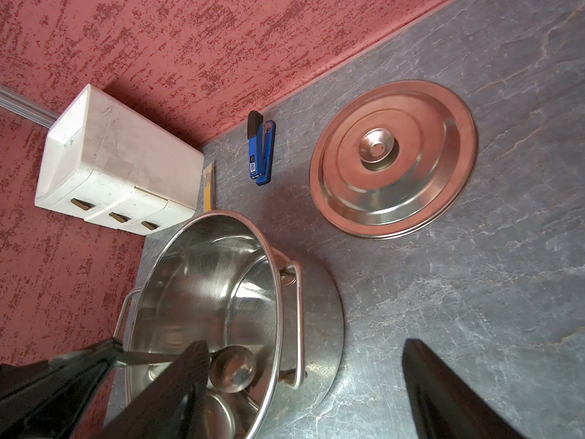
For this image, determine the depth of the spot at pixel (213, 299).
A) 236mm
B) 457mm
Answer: B)
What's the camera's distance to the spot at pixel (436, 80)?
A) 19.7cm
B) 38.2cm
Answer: B)
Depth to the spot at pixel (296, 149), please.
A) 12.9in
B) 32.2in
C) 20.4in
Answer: C)
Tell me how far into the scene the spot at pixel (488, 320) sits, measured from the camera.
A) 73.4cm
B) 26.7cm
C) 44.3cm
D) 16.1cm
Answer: B)
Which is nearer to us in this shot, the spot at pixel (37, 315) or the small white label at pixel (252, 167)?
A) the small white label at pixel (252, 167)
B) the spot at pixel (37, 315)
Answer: A)
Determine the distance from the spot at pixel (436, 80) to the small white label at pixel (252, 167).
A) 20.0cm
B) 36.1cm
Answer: B)
